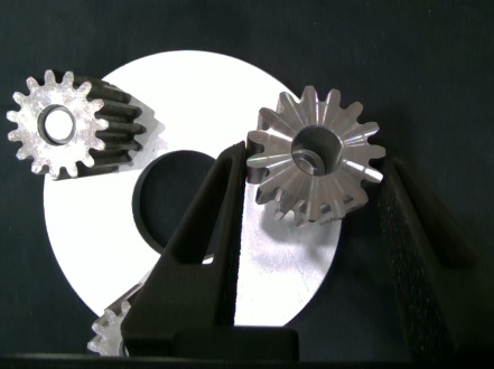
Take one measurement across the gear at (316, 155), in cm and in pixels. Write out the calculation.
Physical size ≈ 4.1 cm
Edge pixels: (250, 155), (384, 155)
Size in pixels = 384 − 250 = 134 px
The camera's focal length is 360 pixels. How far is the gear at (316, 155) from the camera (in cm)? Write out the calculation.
Depth = focal length × physical size ÷ size in pixels = 360 × 4.1 ÷ 134 = 11.0 cm
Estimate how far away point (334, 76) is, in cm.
16.5
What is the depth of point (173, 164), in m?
0.17
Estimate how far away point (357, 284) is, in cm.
17.1
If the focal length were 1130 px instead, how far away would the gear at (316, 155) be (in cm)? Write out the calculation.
Depth = focal length × physical size ÷ size in pixels = 1130 × 4.1 ÷ 134 = 34.6 cm
